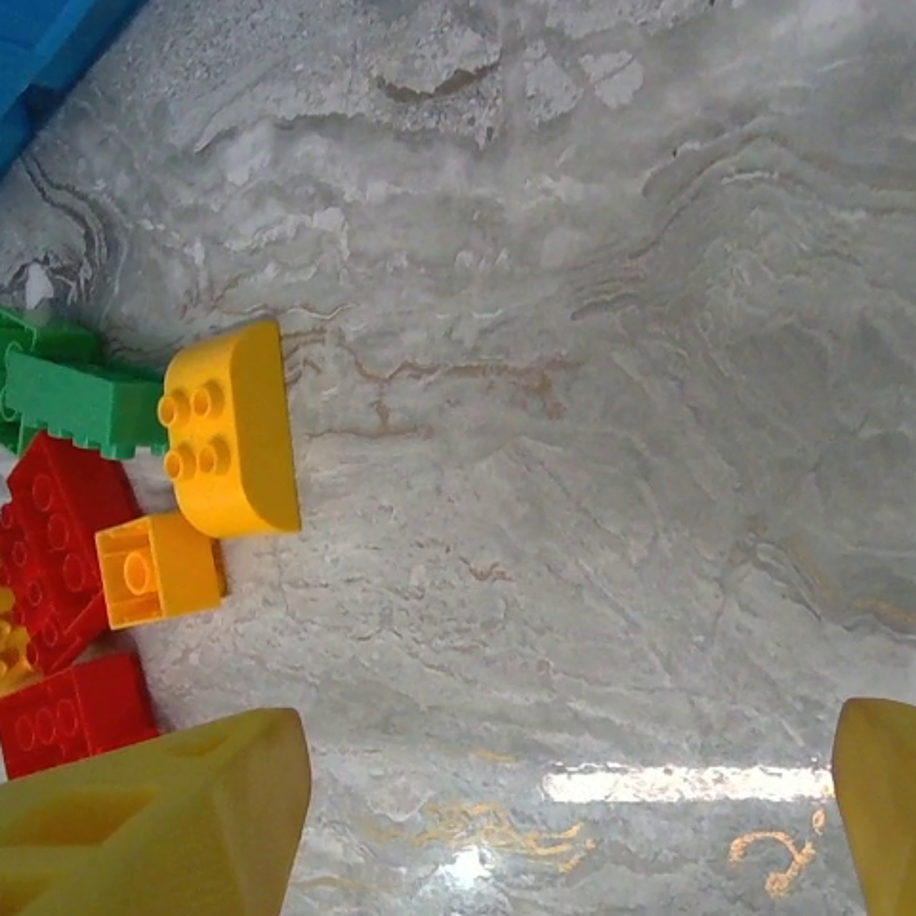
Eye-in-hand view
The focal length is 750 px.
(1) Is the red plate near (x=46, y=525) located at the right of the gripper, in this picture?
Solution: No
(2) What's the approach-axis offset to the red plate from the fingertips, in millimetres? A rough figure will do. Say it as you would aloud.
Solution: One hundred fifty-nine millimetres
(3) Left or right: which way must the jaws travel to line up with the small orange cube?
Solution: Left
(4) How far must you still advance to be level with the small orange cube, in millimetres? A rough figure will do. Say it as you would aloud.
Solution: One hundred seventeen millimetres
